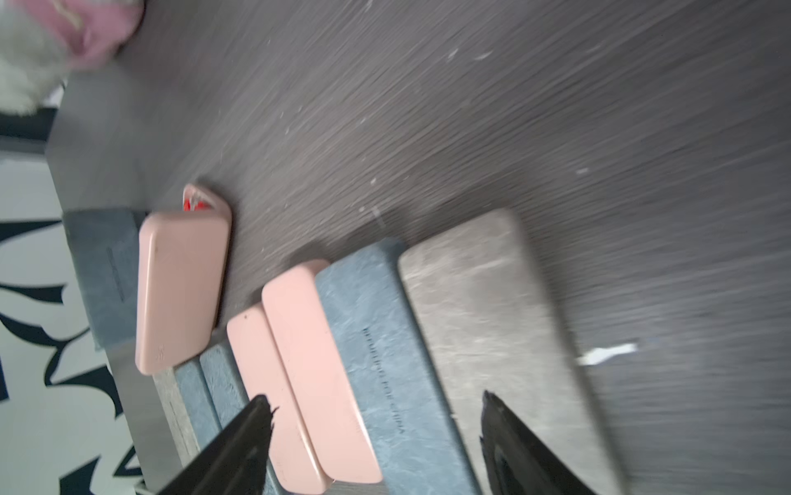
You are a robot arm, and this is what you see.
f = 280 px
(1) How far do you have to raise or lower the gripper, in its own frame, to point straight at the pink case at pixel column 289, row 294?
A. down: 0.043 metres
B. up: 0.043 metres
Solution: A.
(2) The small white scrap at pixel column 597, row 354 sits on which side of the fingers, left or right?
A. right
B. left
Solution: A.
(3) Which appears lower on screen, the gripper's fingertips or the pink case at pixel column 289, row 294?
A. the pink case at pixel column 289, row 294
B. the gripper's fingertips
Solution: B.
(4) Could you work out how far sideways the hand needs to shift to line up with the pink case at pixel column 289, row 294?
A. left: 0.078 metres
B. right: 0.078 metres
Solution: A.
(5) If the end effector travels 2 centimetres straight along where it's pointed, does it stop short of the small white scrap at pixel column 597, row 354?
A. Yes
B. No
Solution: A.
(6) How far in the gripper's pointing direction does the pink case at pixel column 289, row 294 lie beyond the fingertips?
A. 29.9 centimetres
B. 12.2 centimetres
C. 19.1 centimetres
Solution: B.
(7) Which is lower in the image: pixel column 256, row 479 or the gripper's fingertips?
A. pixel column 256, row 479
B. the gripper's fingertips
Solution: A.
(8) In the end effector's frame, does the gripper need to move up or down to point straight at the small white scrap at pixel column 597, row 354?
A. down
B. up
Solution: A.
